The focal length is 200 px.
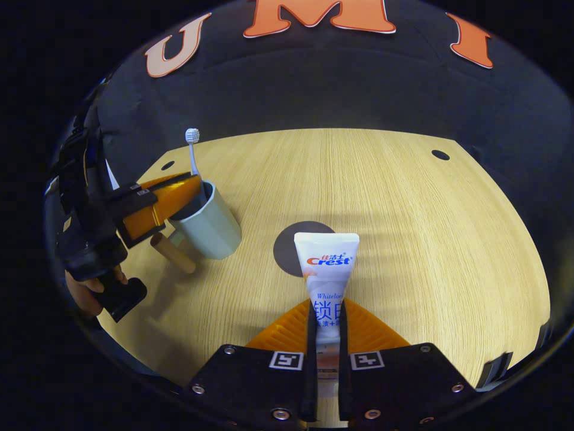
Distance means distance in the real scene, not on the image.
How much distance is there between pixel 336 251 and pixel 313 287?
3.2cm

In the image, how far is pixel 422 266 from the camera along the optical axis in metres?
0.211

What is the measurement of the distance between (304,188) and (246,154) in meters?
0.233

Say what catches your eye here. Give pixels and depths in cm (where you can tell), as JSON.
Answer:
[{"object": "toothpaste", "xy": [327, 269], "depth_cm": 9.9}, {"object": "desktop", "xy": [418, 239], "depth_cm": 24.2}, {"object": "cup", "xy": [209, 221]}]

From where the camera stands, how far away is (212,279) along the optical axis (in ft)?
0.849

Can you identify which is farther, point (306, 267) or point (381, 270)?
point (381, 270)

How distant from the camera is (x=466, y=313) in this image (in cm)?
13.8

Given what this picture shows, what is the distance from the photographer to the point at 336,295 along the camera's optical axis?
10.6cm

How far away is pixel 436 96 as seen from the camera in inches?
13.19

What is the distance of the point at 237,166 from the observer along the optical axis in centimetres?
45.7

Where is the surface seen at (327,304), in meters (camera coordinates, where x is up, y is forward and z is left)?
(-0.064, 0.109, -0.023)

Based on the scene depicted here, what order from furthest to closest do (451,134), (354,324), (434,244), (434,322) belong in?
(451,134)
(434,244)
(434,322)
(354,324)

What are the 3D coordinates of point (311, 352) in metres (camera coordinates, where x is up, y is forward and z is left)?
(-0.076, 0.072, -0.008)

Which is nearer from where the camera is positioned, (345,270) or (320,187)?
(345,270)

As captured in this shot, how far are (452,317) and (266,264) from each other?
27.5 cm

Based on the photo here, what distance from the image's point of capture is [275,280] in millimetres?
243

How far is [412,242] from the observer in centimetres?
24.2

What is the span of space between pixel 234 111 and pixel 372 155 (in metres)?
0.446
